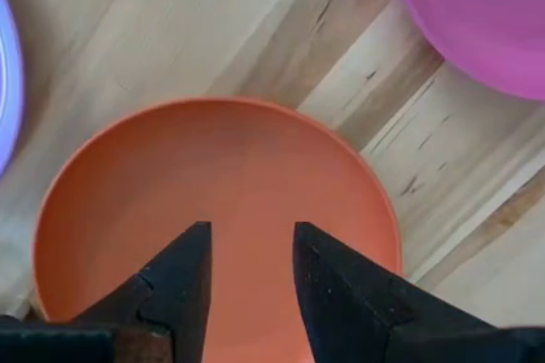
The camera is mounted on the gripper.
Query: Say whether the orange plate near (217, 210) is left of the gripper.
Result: Yes
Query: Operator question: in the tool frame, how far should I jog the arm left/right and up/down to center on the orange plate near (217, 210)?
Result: 1.2cm left, 5.2cm down
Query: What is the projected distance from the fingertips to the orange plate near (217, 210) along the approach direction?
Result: 12.6cm
